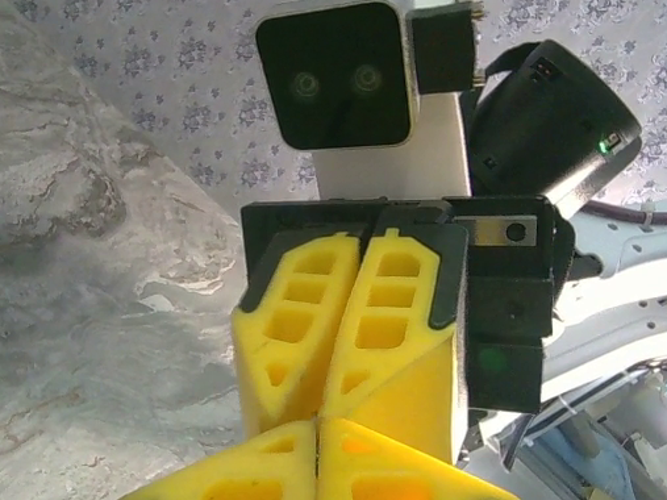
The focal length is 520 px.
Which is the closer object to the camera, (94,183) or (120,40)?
(94,183)

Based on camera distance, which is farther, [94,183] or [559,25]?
[559,25]

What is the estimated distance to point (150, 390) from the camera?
0.40 meters

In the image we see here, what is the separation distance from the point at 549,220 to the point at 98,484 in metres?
0.31

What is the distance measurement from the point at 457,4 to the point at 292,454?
117mm

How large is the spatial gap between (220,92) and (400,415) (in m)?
0.69

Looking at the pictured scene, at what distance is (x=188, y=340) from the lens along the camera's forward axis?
0.47 m

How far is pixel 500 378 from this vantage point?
6.41 inches

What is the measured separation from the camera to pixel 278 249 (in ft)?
0.48

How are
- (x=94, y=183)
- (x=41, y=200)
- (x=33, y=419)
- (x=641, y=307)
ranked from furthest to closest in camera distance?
(x=94, y=183), (x=41, y=200), (x=641, y=307), (x=33, y=419)

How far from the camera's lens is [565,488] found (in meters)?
0.83

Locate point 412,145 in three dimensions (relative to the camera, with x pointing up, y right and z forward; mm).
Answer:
(33, 25, 164)

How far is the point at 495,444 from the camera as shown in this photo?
739 millimetres

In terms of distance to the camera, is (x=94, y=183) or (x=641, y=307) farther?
(x=94, y=183)

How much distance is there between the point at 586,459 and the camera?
0.94 metres

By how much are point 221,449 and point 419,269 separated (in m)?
0.34

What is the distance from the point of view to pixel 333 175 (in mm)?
177

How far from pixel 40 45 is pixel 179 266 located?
360mm

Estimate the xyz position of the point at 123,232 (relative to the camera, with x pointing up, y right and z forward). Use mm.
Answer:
(18, -209, 501)

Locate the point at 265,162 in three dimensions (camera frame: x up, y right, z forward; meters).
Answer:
(0.126, -0.099, 0.745)

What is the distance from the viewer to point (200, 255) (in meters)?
0.57

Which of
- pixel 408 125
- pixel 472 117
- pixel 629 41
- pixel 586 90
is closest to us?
pixel 408 125

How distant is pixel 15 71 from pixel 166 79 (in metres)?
0.22
